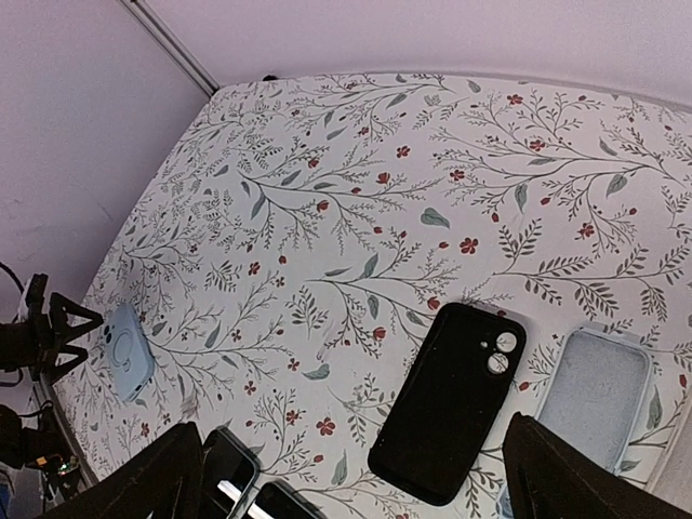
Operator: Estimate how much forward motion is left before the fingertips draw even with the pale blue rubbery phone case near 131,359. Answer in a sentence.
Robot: For the fingertips to be even with the pale blue rubbery phone case near 131,359, the arm must advance 265 millimetres.
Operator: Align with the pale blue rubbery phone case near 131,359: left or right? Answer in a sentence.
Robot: Aligning the TCP with the pale blue rubbery phone case near 131,359 requires a shift to the left.
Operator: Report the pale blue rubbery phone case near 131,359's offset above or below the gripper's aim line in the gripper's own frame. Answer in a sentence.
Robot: The TCP, moving up or down in the gripper frame to center on the pale blue rubbery phone case near 131,359, needs to go 216 millimetres down.
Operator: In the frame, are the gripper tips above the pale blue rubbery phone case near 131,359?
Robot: No.
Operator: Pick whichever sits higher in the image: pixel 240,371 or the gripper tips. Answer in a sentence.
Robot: In the image, pixel 240,371 appears higher than the gripper tips.
